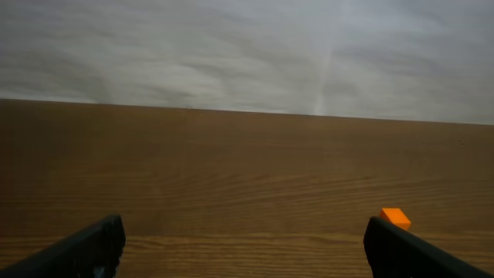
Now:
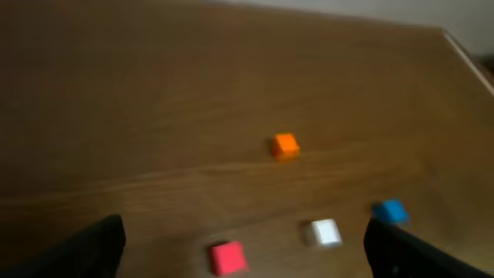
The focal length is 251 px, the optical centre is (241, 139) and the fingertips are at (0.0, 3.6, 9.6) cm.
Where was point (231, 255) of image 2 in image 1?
out of view
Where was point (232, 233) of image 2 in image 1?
out of view
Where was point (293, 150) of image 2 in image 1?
[404, 224]
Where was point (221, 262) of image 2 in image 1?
out of view
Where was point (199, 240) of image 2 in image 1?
out of view
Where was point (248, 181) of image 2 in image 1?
[358, 252]
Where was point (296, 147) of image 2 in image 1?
[407, 221]
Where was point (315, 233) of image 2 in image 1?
out of view
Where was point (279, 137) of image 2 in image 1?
[387, 211]
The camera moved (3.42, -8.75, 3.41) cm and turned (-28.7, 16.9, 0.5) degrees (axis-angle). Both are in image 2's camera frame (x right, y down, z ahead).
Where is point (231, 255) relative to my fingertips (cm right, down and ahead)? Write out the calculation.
Match in image 1: out of view, so can't triangulate
Depth ≈ 25.5 cm
Right of the camera = (x - centre x) × depth / focal length = (231 - 241) × 25.5 / 251 = -1.0 cm
Down from the camera = (y - centre y) × depth / focal length = (255 - 139) × 25.5 / 251 = 11.8 cm
Offset = (right, down, depth) - fingertips = (-1.0, 11.8, 25.5) - (0.0, 3.6, 9.6) = (-1.0, 8.2, 15.9) cm
Would the fingertips close on that exact spot? no
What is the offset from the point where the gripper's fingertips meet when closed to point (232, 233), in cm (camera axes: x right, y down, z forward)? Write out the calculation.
Match in image 1: out of view, so can't triangulate
Depth ≈ 28.1 cm
Right of the camera = (x - centre x) × depth / focal length = (232 - 241) × 28.1 / 251 = -1.0 cm
Down from the camera = (y - centre y) × depth / focal length = (233 - 139) × 28.1 / 251 = 10.5 cm
Offset = (right, down, depth) - fingertips = (-1.0, 10.5, 28.1) - (0.0, 3.6, 9.6) = (-1.0, 6.9, 18.5) cm
Would the fingertips close on that exact spot? no
